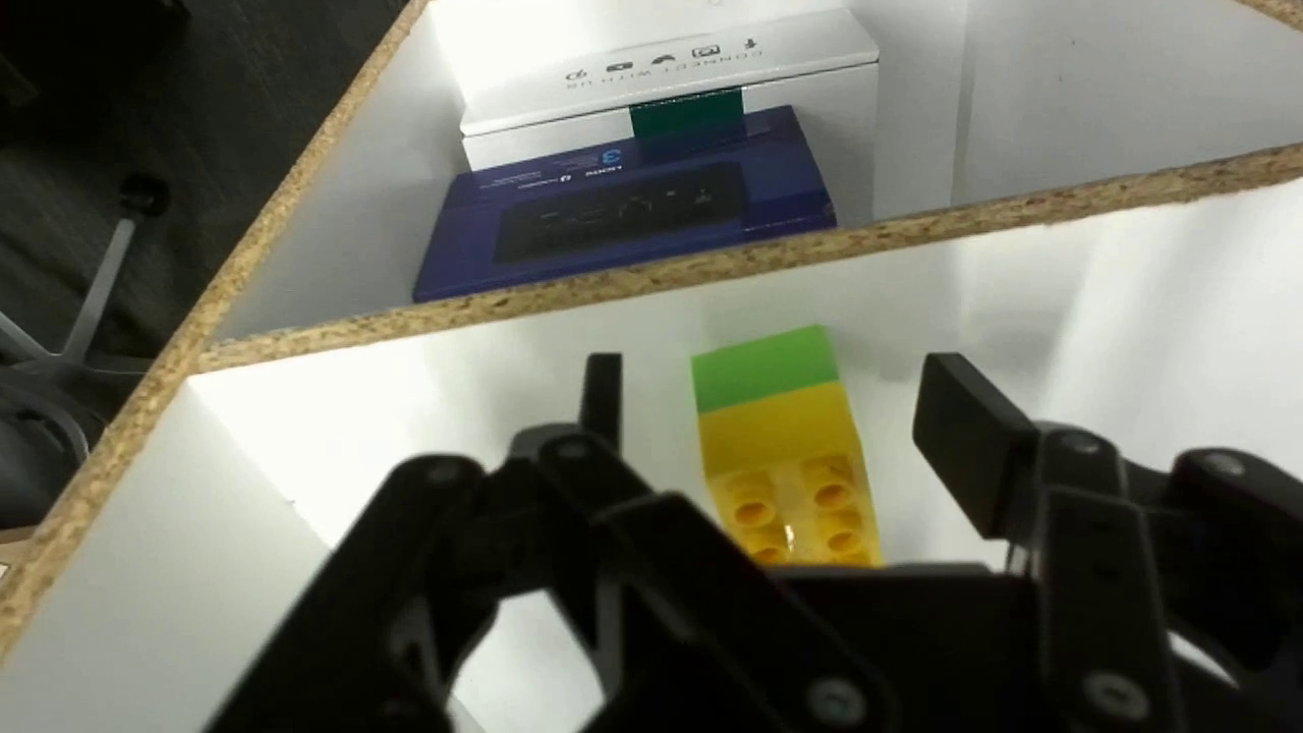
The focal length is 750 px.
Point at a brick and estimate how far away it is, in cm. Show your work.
Location: (774, 433)
Edges: (704, 473), (860, 441)
Apparent size = √((860 - 704)² + (473 - 441)²) = 159 px
Real size ≈ 3.1 cm
Depth = focal length · real size / apparent size = 750 · 3.1 / 159 = 14.6 cm
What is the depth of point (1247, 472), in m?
0.111
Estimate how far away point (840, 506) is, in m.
0.149
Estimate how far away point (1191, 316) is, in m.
0.167
